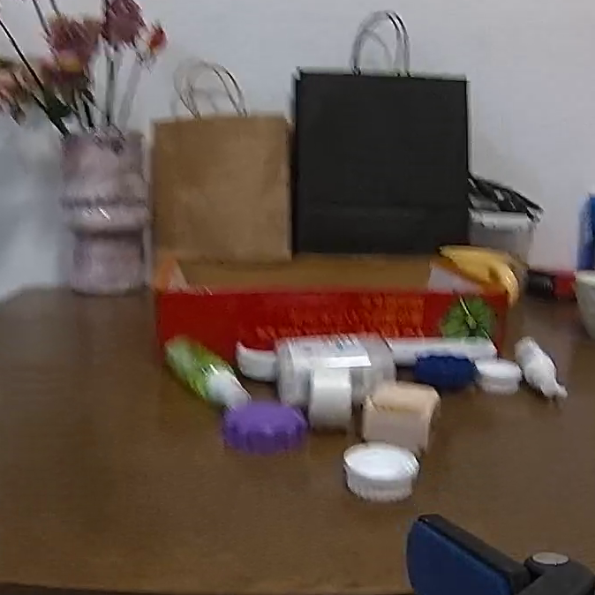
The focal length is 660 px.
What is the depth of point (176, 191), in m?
0.961
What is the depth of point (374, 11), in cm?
90.2
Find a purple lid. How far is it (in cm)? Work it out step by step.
Pixel: (265, 428)
Opposite edges: (221, 427), (308, 427)
Apparent size = 308 − 221 = 87 px
Actual size ≈ 5.5 cm
Distance from the camera = focal length × actual size ÷ apparent size = 660 × 5.5 ÷ 87 = 41.7 cm
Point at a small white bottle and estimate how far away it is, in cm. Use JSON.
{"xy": [540, 380], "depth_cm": 48.6}
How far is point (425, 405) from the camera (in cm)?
39.5
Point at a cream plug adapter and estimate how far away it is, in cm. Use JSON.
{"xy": [399, 415], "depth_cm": 39.8}
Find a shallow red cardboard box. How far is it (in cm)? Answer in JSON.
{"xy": [327, 313], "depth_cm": 56.9}
